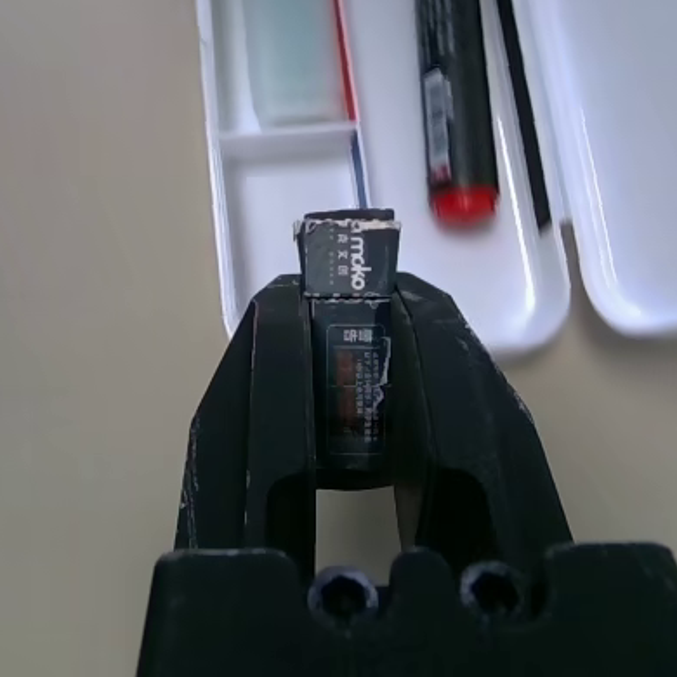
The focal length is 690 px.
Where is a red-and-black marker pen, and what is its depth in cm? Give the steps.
Location: (462, 165)
Opposite edges: (418, 36), (481, 31)
Size in the image = √((481 - 418)² + (36 - 31)²) = 63 px
True size ≈ 1.7 cm
Distance from the camera = focal length × true size / size in the image = 690 × 1.7 / 63 = 18.6 cm
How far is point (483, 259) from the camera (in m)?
0.18
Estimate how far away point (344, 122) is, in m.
0.19
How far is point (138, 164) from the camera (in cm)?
19.1
